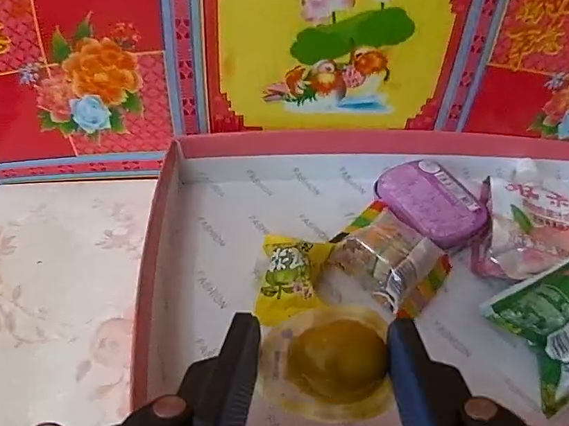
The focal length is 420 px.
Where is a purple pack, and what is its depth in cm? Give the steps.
Pixel: (431, 202)
Endpoints: (391, 167), (475, 240)
Size in pixels = √((475 − 391)² + (240 − 167)²) = 111 px
Physical size ≈ 6.1 cm
Depth = focal length × physical size / size in pixels = 420 × 6.1 / 111 = 23.1 cm
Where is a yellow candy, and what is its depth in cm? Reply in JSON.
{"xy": [286, 278], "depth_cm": 17.7}
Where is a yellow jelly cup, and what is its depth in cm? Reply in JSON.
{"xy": [334, 361], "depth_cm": 11.5}
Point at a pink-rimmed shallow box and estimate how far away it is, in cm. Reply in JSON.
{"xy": [157, 230], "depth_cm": 18.1}
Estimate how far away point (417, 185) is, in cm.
22.6
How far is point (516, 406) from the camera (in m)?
0.161
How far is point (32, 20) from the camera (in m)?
0.155
